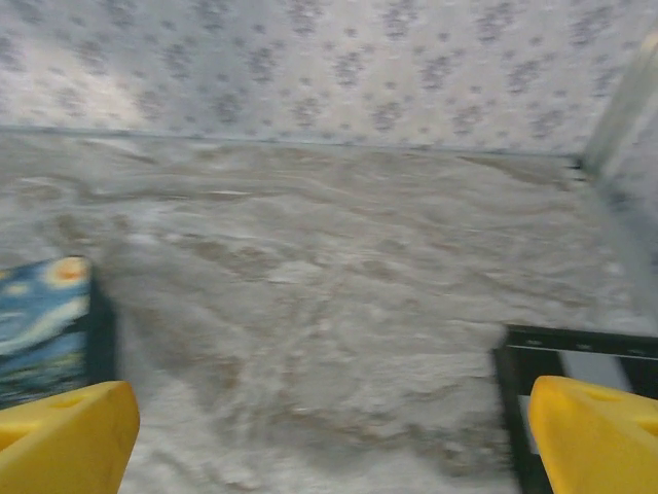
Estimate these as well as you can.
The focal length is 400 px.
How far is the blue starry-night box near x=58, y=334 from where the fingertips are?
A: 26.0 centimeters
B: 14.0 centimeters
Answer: A: 26.0 centimeters
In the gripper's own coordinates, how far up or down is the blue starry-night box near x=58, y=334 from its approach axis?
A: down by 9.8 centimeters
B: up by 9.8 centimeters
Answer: A: down by 9.8 centimeters
